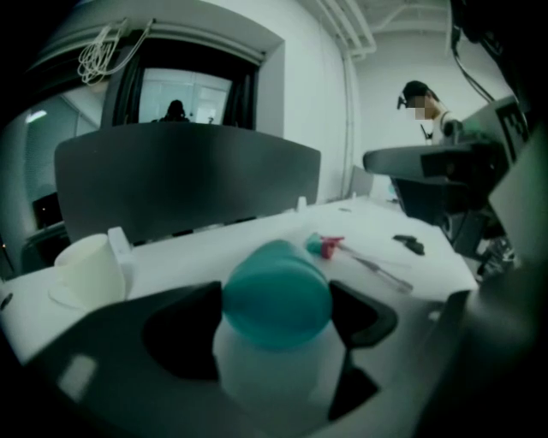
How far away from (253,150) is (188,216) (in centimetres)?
22.1

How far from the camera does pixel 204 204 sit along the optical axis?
0.887 feet

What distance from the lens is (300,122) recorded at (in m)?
0.631

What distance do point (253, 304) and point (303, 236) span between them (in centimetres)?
24.6

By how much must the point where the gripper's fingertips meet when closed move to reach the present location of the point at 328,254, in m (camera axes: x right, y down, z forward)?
(0.086, 0.008, 0.103)

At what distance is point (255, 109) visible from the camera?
65.4cm

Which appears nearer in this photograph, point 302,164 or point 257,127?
point 302,164

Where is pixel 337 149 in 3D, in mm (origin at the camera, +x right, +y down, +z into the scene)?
(594, -666, 1063)

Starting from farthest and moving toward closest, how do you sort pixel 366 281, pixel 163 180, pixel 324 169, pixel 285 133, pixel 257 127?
pixel 324 169
pixel 257 127
pixel 285 133
pixel 163 180
pixel 366 281

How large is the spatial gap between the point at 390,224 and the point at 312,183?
1.149 ft

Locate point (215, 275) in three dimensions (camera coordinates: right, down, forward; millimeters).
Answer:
(-86, 82, 168)

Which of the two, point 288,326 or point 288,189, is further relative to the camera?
point 288,189

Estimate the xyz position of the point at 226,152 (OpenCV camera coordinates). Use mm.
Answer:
(-111, -153, 265)

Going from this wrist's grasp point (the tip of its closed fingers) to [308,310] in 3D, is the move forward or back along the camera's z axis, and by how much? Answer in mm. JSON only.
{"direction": "back", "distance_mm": 47}

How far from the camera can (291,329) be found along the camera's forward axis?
0.211 feet

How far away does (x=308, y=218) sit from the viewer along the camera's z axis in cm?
42.3

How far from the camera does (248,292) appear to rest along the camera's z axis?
0.067 meters

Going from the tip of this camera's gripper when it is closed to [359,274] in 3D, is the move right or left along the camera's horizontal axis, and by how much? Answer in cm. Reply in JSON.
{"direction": "right", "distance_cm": 12.6}

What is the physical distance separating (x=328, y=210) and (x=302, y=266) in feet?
1.710

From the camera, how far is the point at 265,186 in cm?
36.4

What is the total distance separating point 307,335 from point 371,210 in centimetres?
73.7

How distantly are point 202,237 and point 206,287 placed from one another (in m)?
0.246

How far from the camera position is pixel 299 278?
6.6 cm

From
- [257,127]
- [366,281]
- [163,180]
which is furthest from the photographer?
[257,127]

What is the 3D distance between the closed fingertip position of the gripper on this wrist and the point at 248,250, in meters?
0.141

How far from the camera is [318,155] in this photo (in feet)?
1.583

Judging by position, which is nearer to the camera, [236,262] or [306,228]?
[236,262]
